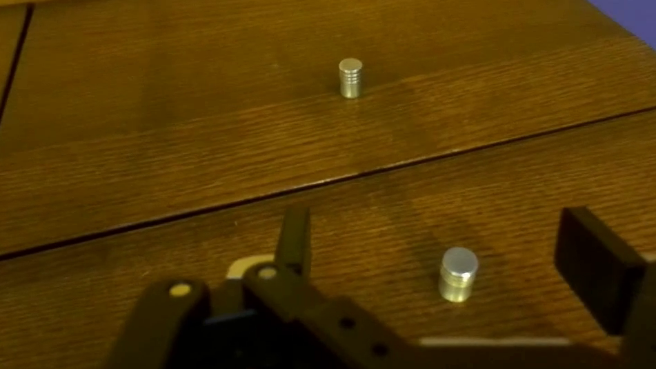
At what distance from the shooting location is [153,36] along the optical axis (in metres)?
0.310

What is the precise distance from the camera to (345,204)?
0.209m

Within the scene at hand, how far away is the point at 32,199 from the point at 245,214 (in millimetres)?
92

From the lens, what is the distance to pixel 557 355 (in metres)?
0.094

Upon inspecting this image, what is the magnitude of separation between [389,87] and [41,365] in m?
0.193

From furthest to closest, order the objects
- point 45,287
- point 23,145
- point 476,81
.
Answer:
point 476,81 → point 23,145 → point 45,287

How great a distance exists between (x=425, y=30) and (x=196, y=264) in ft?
0.657

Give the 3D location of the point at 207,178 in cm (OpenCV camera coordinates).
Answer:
(-5.2, -0.2, 22.3)

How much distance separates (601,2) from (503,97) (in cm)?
133.4

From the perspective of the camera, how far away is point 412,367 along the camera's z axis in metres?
0.081

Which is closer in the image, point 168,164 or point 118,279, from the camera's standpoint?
point 118,279

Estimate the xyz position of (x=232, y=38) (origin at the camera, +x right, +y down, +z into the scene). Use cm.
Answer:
(-5.8, -8.8, 30.6)

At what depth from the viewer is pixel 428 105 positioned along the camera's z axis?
253mm

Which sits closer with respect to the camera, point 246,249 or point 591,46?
point 246,249

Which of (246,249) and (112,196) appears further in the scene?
(112,196)

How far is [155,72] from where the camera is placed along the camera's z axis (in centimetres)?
28.2

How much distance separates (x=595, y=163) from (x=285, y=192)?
0.137 metres

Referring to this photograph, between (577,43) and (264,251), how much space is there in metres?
0.221

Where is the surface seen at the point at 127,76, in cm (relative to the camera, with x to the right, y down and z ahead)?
(-11.0, -6.0, 28.1)

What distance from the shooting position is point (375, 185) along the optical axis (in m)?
0.216

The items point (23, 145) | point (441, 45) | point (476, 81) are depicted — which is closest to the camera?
point (23, 145)

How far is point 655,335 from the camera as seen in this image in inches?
3.48

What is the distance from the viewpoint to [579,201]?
0.671 ft
